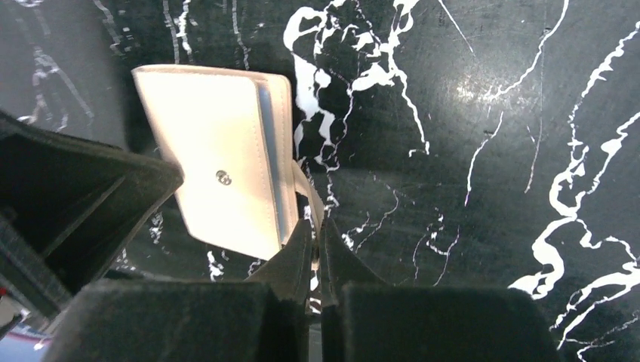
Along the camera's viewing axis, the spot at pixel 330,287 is 3.0 inches out.
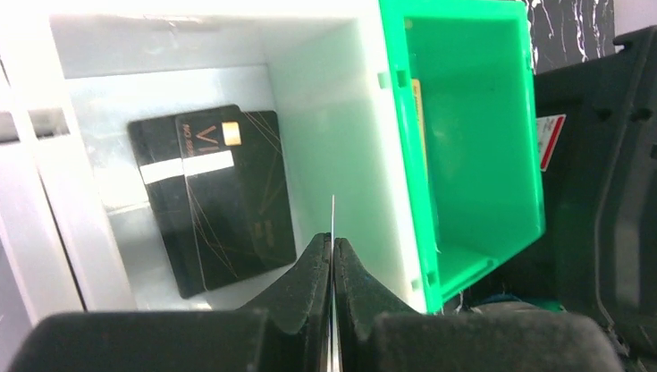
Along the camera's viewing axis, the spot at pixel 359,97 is 6.2 inches out.
